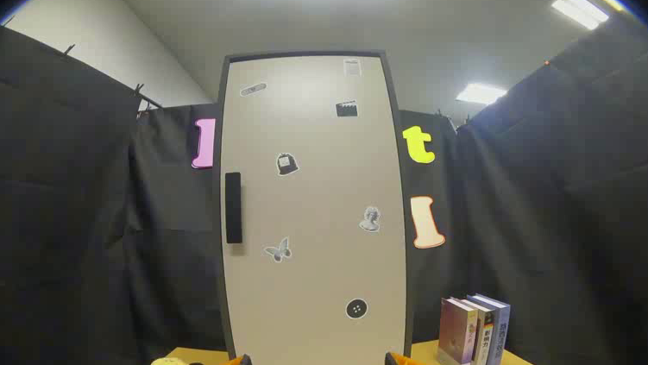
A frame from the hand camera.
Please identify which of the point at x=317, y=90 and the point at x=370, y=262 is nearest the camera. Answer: The point at x=370, y=262 is nearer the lens.
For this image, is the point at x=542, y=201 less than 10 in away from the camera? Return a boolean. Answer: False
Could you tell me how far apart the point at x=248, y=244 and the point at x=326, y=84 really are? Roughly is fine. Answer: Roughly 14 in.
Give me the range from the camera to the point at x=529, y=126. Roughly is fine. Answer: That's 34 in.
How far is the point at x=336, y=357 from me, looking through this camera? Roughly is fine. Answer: It's about 15 in away.
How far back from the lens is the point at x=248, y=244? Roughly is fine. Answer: I'd say 17 in.
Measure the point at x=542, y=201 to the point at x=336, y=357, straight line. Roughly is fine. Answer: Looks like 36 in.
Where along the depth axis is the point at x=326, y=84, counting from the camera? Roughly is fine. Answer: 21 in from the camera.
